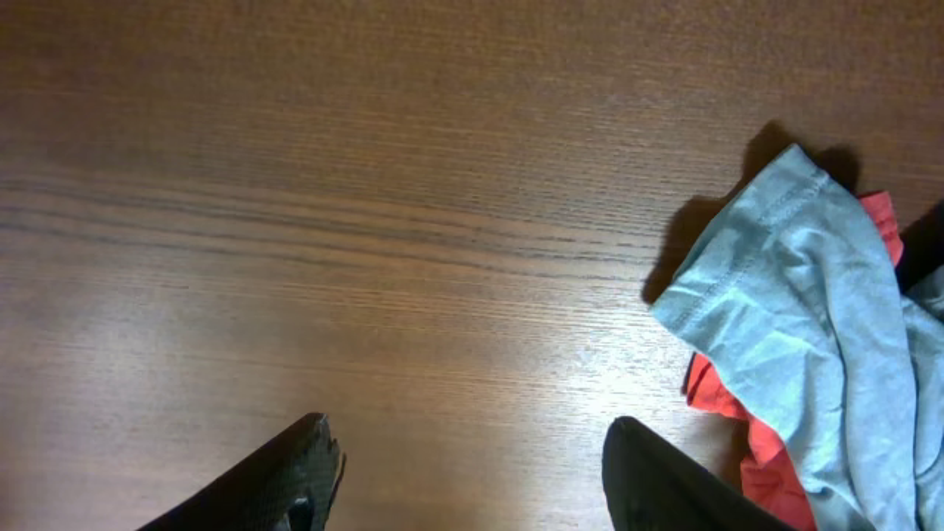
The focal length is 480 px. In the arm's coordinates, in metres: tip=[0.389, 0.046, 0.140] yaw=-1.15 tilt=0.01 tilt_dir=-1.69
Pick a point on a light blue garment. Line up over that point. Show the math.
Light blue garment: at (782, 301)
Spot straight below the gripper: (466, 206)
Gap right in the picture ~ 0.144 m
Gap up in the picture ~ -0.034 m
Picture right, in the arm's axes = (cos(yaw), sin(yaw)) = (cos(-1.15), sin(-1.15)) = (0.408, -0.913)
Picture up, in the arm's axes = (-sin(yaw), cos(yaw)) = (0.913, 0.408)
Move = gap right * picture right + gap up * picture up = 0.144 * (0.408, -0.913) + (-0.034) * (0.913, 0.408) = (0.028, -0.145) m
New position = tip + move = (0.389, 0.046) + (0.028, -0.145) = (0.417, -0.099) m
Length of the move = sqrt(0.028**2 + (-0.145)**2) = 0.148 m
Already lined up (within 0.02 m)? 0.148 >= 0.02, so no
